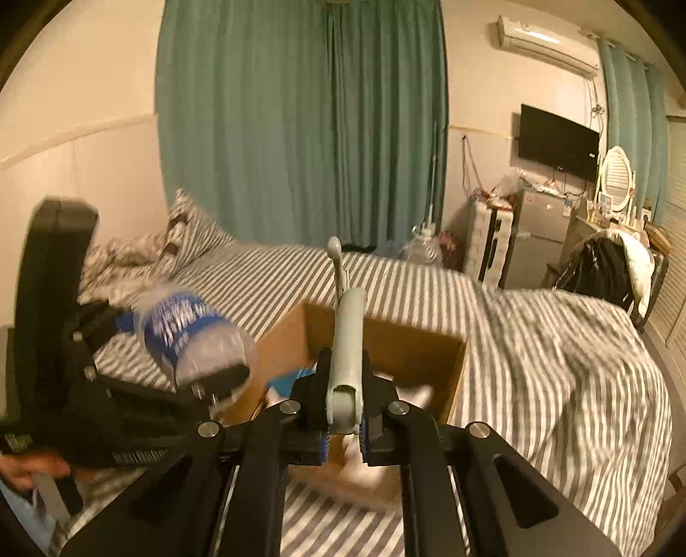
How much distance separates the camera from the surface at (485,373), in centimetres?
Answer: 34.7 cm.
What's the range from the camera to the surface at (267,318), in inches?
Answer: 19.1 in.
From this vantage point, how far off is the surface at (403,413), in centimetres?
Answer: 7.8 cm.
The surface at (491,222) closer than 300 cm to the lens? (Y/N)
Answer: Y.
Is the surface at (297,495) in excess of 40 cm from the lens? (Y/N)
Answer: N.
